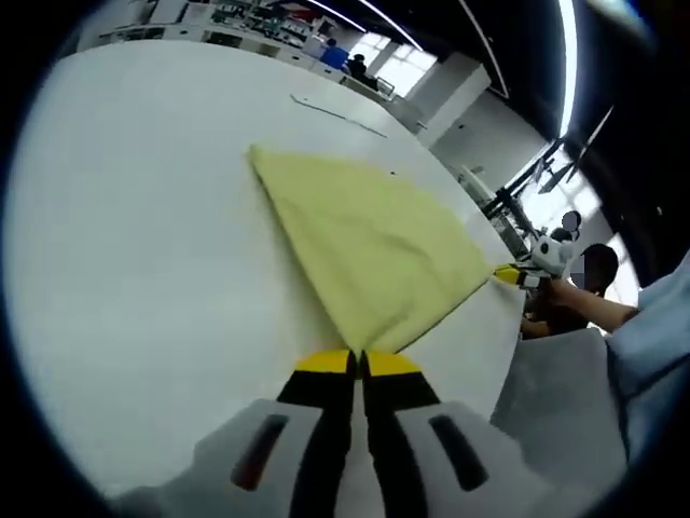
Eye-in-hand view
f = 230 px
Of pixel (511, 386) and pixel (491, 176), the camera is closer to pixel (511, 386).
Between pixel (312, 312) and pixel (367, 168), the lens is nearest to pixel (312, 312).
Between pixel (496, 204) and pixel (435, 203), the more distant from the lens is pixel (496, 204).
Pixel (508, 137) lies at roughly 140.1 inches from the camera.
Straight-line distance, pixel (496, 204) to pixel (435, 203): 32.3 inches.
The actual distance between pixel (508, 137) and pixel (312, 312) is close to 210.1 inches.
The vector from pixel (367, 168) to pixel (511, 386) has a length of 14.5 inches.
